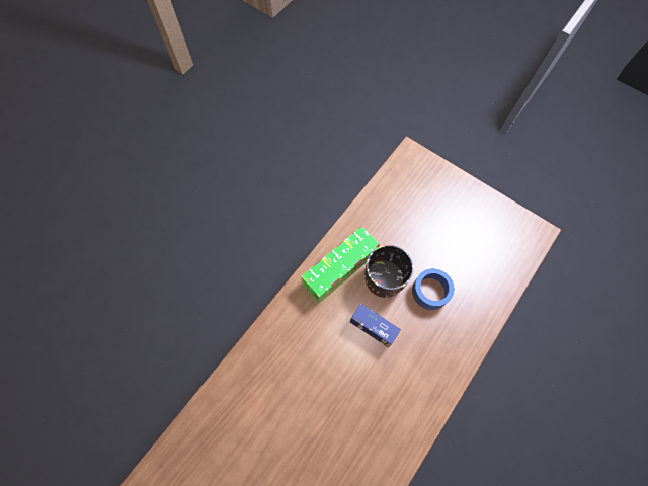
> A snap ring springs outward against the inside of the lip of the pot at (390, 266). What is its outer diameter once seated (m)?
About 0.114 meters.
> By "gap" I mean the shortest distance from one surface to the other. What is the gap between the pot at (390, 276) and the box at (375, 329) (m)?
About 0.051 meters.
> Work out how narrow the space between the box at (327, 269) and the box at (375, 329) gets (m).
About 0.081 meters.
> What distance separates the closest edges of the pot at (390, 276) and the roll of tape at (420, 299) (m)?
About 0.020 meters.
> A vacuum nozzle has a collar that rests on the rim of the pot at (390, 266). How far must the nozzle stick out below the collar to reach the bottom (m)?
About 0.101 meters.
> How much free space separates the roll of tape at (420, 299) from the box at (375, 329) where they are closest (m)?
About 0.100 meters.
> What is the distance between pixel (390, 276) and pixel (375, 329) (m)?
About 0.173 meters.
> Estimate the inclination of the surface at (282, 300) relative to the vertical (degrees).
About 90 deg.
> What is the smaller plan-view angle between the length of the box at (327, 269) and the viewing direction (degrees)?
About 47 deg.
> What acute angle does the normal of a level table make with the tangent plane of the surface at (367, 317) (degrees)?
About 90 deg.
